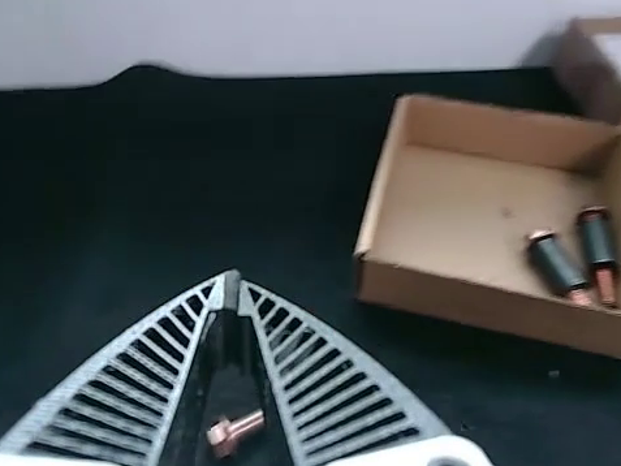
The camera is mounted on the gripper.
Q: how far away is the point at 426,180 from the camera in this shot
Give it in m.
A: 0.397m
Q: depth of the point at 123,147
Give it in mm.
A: 386mm
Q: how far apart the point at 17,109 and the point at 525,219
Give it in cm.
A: 34.8cm
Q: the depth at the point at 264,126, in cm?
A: 42.1cm
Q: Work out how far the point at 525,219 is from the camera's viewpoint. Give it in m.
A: 0.381m
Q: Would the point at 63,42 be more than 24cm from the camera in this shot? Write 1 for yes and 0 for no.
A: 1
